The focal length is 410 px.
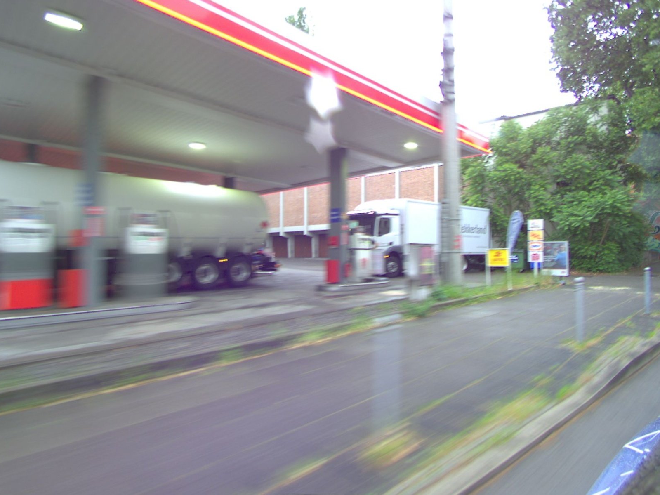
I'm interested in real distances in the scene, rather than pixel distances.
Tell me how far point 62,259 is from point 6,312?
2992 millimetres

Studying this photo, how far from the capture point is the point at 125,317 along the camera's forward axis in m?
7.86

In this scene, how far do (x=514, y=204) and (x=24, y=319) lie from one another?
1186 inches

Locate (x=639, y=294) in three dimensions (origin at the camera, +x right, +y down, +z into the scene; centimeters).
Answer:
(853, 124, 1179)

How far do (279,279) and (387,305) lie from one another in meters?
8.35

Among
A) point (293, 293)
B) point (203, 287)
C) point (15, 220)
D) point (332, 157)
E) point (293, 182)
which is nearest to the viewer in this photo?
point (15, 220)

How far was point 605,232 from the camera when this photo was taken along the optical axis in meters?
21.6

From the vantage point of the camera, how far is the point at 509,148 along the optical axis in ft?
80.1

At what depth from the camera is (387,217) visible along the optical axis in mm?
18999

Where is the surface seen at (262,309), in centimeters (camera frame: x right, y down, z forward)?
(-149, 132, 901)

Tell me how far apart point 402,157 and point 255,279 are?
733 cm

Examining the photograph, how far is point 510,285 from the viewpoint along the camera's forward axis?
12.2m

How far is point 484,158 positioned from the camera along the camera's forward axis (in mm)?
28521

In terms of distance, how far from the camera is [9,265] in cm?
700

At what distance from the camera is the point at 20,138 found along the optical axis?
40.6 feet

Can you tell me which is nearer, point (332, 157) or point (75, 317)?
point (75, 317)

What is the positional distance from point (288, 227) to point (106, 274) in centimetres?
3246

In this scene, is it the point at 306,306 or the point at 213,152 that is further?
the point at 213,152

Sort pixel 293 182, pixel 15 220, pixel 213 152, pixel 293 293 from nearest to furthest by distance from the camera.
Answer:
pixel 15 220 → pixel 293 293 → pixel 213 152 → pixel 293 182

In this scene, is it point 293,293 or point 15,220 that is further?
point 293,293

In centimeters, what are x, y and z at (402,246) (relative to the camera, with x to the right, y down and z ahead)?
(332, -2, 1910)

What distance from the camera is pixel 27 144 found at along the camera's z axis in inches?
495

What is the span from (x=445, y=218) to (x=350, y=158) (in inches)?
224
